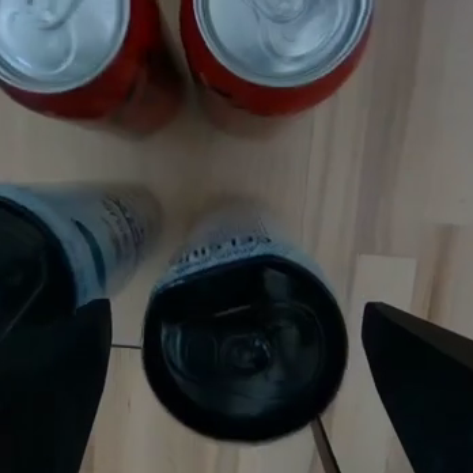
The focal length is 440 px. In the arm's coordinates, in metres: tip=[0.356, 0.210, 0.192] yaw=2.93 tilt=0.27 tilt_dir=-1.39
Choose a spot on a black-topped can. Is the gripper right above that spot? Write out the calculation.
Black-topped can: at (243, 328)
Where the gripper would land: (250, 320)
Error right in the image: about -0.002 m
Error up in the image: about -0.001 m
Image right, in the arm's axes = (cos(yaw), sin(yaw)) = (cos(2.93), sin(2.93)) = (-0.978, 0.210)
Image up, in the arm's axes = (-sin(yaw), cos(yaw)) = (-0.210, -0.978)
Move = error right * image right + error up * image up = -0.002 * (-0.978, 0.210) + (-0.001) * (-0.210, -0.978) = (0.002, 0.001) m
New position = tip + move = (0.356, 0.210) + (0.002, 0.001) = (0.358, 0.211) m
Length of the move = sqrt(0.002^2 + 0.001^2) = 0.002 m
Lined up (within 0.02 m)? 0.002 < 0.02, so yes
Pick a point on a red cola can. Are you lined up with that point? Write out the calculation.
Red cola can: at (275, 49)
Where the gripper would land: (250, 320)
Error right in the image: about 0.007 m
Error up in the image: about 0.078 m
Image right, in the arm's axes = (cos(yaw), sin(yaw)) = (cos(2.93), sin(2.93)) = (-0.978, 0.210)
Image up, in the arm's axes = (-sin(yaw), cos(yaw)) = (-0.210, -0.978)
Move = error right * image right + error up * image up = 0.007 * (-0.978, 0.210) + 0.078 * (-0.210, -0.978) = (-0.023, -0.075) m
New position = tip + move = (0.356, 0.210) + (-0.023, -0.075) = (0.333, 0.135) m
Length of the move = sqrt((-0.023)^2 + (-0.075)^2) = 0.078 m
Lined up (within 0.02 m)? 0.078 >= 0.02, so no
